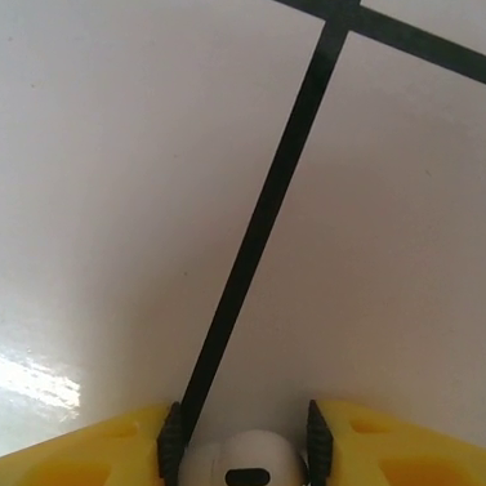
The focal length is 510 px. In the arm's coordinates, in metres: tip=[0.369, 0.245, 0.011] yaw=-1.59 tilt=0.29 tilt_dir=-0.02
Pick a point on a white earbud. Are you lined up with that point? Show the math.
White earbud: pixel (244, 478)
Where the gripper would land: (244, 429)
Gap right in the image ≈ 0.000 m
Gap up in the image ≈ -0.005 m
Image right, in the arm's axes = (cos(yaw), sin(yaw)) = (cos(-1.59), sin(-1.59)) = (-0.019, -1.000)
Image up, in the arm's axes = (-sin(yaw), cos(yaw)) = (1.000, -0.019)
Move = gap right · image right + gap up · image up = 0.000 · (-0.019, -1.000) + (-0.005) · (1.000, -0.019) = (-0.005, 0.000) m
Target = tip + move = (0.369, 0.245) + (-0.005, 0.000) = (0.364, 0.245) m
Length of the move = √((-0.005)² + 0.000²) = 0.005 m
Lined up (within 0.02 m)? 0.005 < 0.02, so yes
